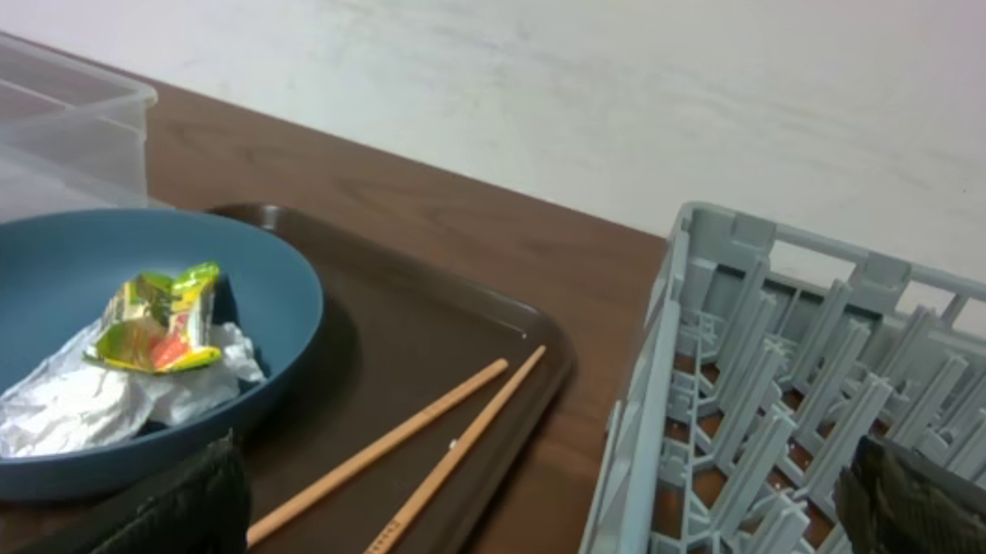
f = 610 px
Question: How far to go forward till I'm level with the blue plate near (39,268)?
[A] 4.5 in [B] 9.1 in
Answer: B

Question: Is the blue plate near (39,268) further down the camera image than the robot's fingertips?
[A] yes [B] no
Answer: B

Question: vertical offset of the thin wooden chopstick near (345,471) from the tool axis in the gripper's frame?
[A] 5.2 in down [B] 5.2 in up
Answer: A

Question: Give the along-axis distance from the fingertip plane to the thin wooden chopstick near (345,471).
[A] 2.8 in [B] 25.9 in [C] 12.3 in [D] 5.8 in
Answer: D

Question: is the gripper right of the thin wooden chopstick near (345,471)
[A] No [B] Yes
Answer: B

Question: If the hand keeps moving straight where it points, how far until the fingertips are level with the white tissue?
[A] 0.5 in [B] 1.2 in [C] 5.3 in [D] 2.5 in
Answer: C

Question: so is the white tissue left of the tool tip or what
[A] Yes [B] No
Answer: A

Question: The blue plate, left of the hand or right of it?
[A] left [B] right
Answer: A

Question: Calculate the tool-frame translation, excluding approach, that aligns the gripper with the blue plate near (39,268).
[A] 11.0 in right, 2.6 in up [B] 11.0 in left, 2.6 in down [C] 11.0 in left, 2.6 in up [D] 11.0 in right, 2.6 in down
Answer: B

